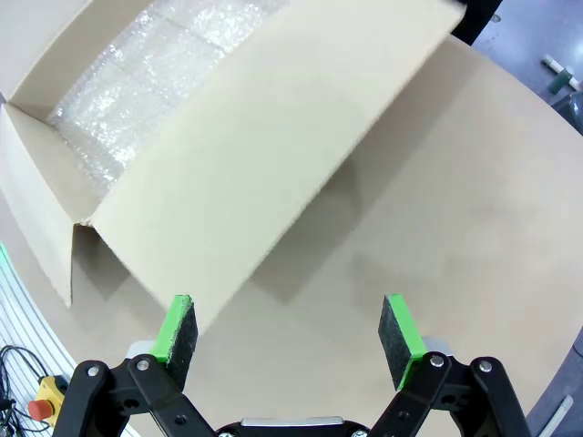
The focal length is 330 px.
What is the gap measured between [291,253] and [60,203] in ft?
0.71

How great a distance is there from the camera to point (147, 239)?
223 millimetres

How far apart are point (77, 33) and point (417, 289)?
516mm

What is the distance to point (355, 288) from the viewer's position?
0.29 meters

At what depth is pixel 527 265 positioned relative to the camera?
269mm

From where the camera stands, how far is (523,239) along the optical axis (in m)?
0.27

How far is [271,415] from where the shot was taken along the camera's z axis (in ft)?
0.92

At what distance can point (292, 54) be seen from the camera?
0.746ft

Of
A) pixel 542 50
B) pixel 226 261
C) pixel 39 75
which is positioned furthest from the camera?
pixel 542 50

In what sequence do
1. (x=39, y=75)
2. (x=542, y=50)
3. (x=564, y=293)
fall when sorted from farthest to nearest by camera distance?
(x=542, y=50)
(x=39, y=75)
(x=564, y=293)

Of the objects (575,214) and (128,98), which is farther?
(128,98)

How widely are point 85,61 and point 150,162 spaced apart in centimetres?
29.7

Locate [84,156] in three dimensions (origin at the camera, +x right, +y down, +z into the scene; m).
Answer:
(-0.258, -0.085, 0.347)

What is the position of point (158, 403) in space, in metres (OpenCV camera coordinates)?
(-0.035, 0.046, 0.072)

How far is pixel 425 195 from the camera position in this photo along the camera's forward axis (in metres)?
0.29

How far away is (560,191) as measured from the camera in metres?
0.27

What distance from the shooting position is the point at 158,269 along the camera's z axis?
0.723 feet

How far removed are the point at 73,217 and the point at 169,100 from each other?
176 mm

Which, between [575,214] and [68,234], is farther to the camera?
[575,214]

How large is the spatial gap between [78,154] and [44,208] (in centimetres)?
13.0

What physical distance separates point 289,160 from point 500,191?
8.73 inches

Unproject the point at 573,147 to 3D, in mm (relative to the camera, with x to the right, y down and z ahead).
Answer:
(332, -92, 279)

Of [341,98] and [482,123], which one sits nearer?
[341,98]
